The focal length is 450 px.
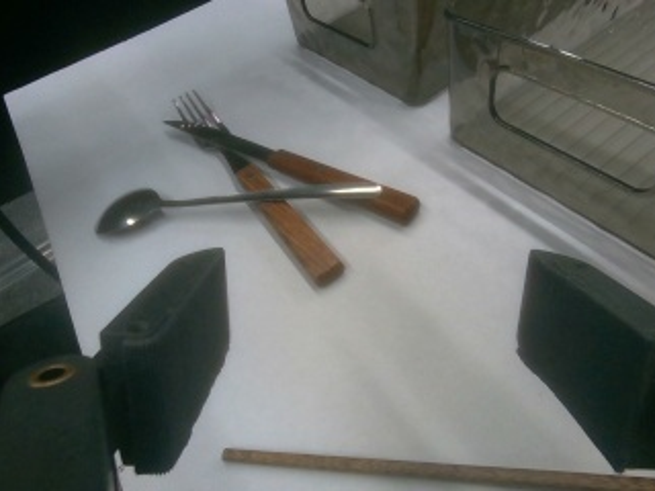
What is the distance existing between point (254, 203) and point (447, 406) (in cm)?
15.2

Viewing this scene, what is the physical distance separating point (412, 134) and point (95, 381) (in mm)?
248

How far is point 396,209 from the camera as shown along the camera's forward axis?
229 mm

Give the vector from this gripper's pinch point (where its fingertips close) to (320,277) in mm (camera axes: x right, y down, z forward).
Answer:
(-14, 9, 104)

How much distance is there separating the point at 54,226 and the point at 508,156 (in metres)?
0.284

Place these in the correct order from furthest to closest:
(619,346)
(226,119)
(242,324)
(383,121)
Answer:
(226,119) > (383,121) > (242,324) > (619,346)

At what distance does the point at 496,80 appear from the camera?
0.693ft

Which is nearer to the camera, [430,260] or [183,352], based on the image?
[183,352]

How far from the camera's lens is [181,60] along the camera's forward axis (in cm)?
40.0

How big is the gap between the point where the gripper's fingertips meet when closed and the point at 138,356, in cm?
6.2

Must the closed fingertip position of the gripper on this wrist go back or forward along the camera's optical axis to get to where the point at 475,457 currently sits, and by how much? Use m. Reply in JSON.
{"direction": "forward", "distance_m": 0.050}

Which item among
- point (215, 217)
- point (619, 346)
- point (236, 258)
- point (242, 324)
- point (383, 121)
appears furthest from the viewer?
point (383, 121)

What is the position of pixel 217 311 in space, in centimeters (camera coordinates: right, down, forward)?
(-2.3, 1.4, 9.2)

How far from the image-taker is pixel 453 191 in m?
0.241

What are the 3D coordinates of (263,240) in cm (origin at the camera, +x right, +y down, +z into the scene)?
(-3.6, -0.3, 24.8)

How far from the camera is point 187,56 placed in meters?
0.403

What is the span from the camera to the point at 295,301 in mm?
219

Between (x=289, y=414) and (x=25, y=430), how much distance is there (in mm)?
143

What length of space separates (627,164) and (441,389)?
0.506ft

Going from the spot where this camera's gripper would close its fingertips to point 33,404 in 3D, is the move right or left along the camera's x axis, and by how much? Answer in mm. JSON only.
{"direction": "left", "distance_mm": 48}

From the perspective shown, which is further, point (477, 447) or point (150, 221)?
point (150, 221)

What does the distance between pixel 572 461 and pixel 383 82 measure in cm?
24.4

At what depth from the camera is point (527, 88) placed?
0.275m

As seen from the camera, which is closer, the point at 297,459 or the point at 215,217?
the point at 297,459

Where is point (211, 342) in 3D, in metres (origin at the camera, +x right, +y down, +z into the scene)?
(-0.023, 0.019, 0.089)

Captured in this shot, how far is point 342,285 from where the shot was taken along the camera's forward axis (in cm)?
21.9

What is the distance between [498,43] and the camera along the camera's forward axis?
19.2 centimetres
